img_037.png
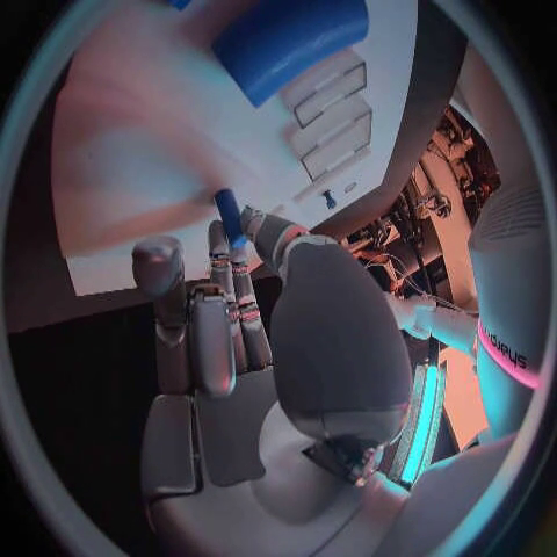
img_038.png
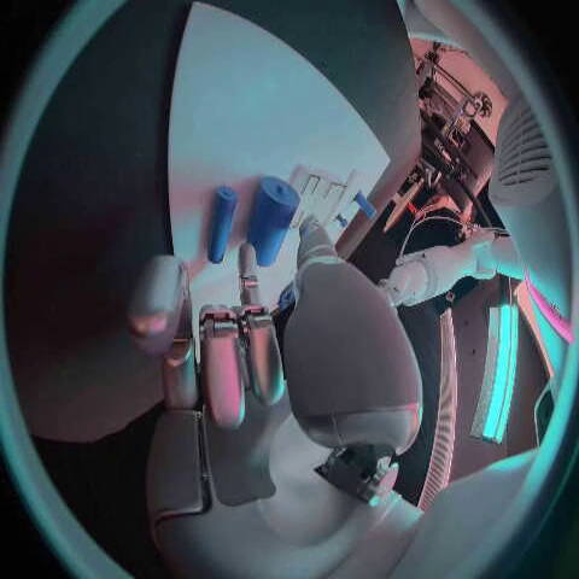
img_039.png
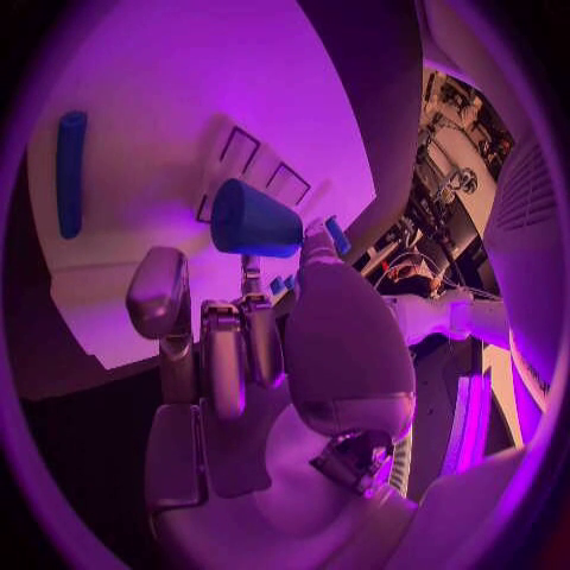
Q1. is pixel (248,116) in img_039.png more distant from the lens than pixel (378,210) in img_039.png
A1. No.

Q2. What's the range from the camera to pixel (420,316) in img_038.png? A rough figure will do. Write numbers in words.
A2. One hundred seventy-six centimetres.

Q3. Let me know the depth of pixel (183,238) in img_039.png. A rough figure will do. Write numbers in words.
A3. Eleven centimetres.

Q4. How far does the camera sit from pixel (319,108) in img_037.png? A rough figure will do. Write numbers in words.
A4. Eight centimetres.

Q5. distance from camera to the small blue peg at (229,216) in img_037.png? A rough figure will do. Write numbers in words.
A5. Eleven centimetres.

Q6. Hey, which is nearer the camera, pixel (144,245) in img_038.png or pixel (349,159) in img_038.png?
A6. Pixel (144,245) in img_038.png.

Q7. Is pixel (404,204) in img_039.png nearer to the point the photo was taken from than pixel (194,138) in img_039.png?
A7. No.

